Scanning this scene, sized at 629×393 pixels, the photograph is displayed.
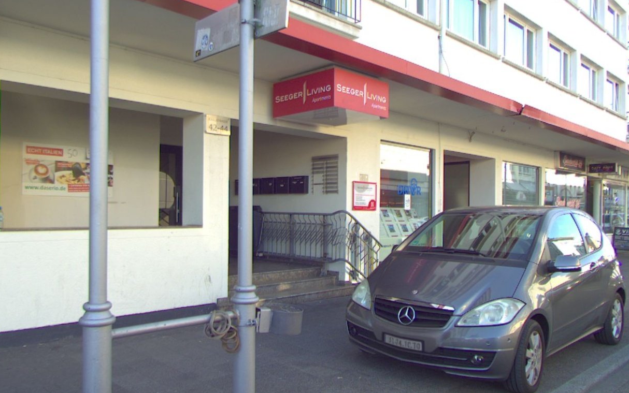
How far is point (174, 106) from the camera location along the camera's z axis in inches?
261

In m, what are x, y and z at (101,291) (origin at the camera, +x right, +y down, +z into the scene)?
(-2.49, 1.08, 5.80)

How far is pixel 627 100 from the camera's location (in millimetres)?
22425

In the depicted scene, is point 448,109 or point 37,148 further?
point 448,109

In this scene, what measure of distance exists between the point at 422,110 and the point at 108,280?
22.7 feet

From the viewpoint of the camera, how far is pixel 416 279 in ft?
15.9

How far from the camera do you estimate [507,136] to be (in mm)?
13888

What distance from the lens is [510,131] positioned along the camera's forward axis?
43.7 feet

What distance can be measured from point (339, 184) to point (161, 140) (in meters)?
3.89

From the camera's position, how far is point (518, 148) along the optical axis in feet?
47.3

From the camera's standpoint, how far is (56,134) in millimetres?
7364

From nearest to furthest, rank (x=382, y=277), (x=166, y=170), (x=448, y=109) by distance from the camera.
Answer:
(x=382, y=277) < (x=166, y=170) < (x=448, y=109)

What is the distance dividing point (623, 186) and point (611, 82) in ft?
13.8

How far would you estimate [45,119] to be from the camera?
726 centimetres

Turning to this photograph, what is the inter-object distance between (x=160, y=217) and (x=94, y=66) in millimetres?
6608

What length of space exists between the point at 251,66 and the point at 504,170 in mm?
12215

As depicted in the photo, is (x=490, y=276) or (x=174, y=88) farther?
(x=174, y=88)

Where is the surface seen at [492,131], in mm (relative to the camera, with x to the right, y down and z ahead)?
(4378, -1531, 13217)

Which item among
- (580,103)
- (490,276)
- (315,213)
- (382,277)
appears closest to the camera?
(490,276)

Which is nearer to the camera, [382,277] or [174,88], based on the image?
[382,277]

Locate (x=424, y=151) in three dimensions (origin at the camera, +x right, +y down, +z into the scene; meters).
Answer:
(2.39, -0.94, 11.58)

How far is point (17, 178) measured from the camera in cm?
698

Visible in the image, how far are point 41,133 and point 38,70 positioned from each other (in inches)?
85.8
